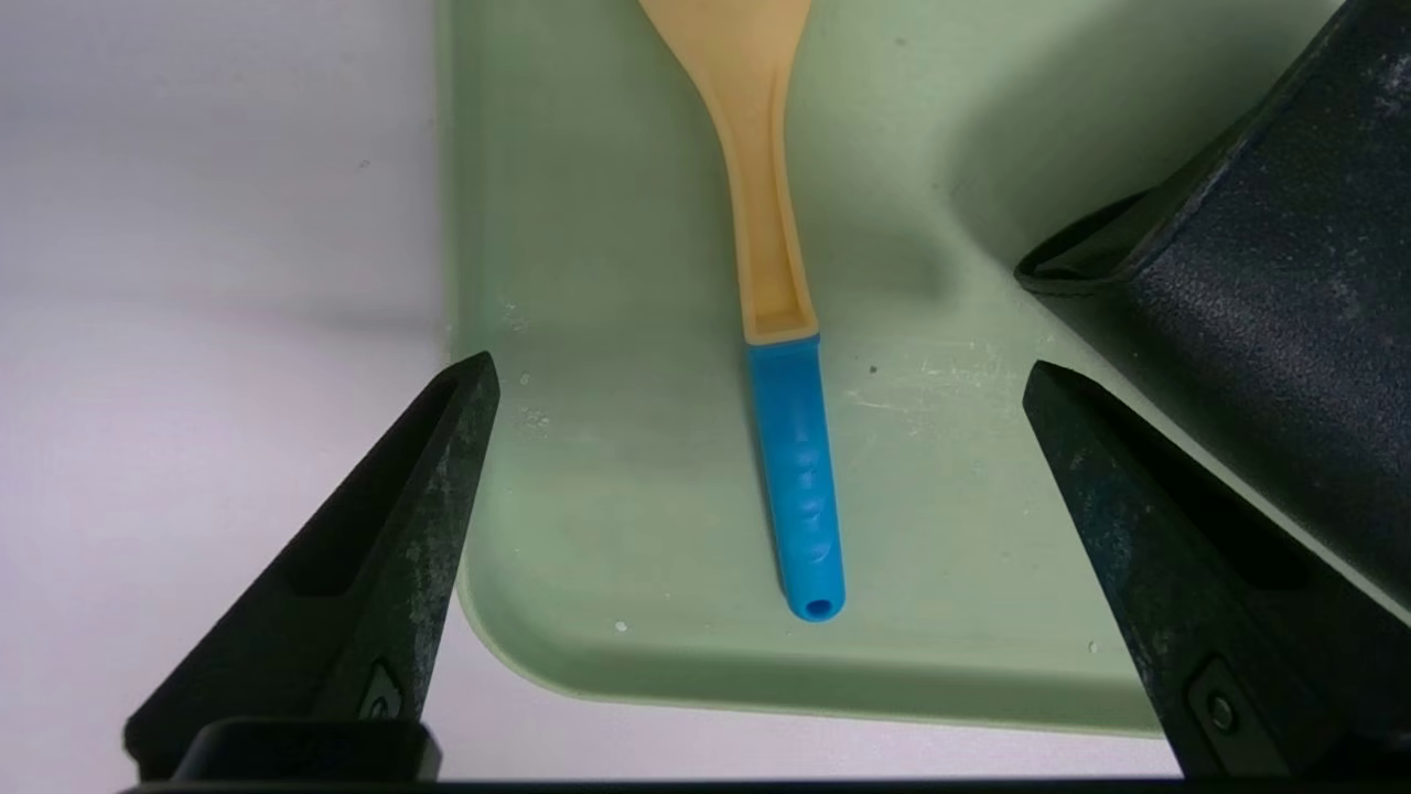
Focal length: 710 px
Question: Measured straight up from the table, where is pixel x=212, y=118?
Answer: 0.0 centimeters

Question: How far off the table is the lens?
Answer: 14.9 centimeters

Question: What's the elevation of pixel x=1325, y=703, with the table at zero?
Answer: 10.1 centimeters

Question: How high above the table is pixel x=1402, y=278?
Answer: 3.9 centimeters

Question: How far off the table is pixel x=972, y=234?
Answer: 0.0 centimeters

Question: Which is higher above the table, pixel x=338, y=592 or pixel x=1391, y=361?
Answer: pixel x=338, y=592

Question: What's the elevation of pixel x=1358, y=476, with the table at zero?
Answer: 3.7 centimeters

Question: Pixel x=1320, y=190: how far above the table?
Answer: 3.9 centimeters

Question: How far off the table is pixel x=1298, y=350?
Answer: 4.0 centimeters

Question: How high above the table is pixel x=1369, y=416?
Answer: 3.9 centimeters

